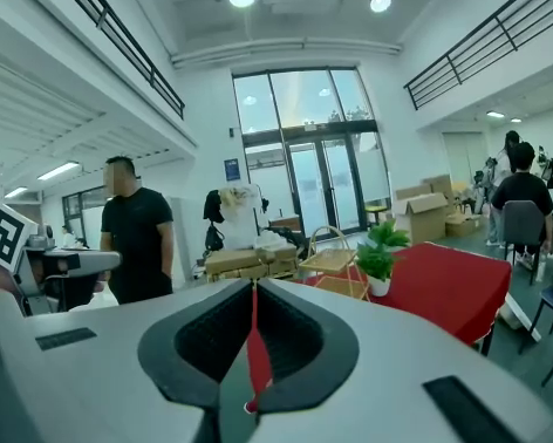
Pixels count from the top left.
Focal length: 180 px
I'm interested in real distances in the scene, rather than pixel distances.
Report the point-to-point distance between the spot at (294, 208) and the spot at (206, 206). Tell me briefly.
Looks like 1.9 metres.
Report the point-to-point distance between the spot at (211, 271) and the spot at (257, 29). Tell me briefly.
Looks like 4.9 metres.
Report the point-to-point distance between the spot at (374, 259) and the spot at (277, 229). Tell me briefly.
Looks like 2.5 metres.
